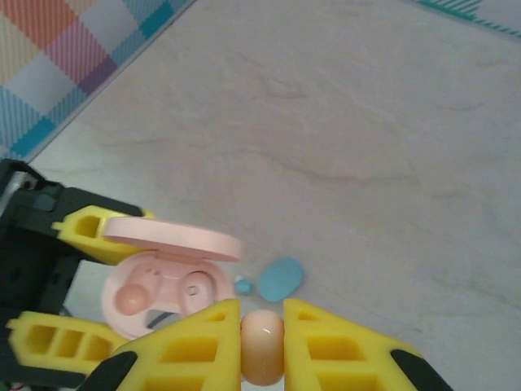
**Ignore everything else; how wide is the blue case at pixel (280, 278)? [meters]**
0.041

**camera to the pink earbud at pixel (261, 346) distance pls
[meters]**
0.080

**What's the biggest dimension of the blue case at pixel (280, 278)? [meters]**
0.060

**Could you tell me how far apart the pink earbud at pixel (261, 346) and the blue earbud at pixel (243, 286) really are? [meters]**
0.328

